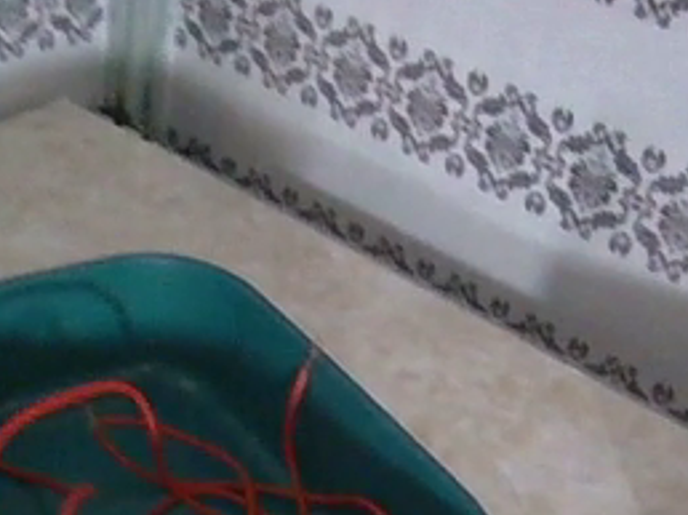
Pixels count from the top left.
direct distance the point at 233,150–the teal tray at 436,497 - 17.7 inches
estimated depth of the point at 657,340 - 25.2 inches
the teal tray at 436,497 camera distance - 15.6 inches
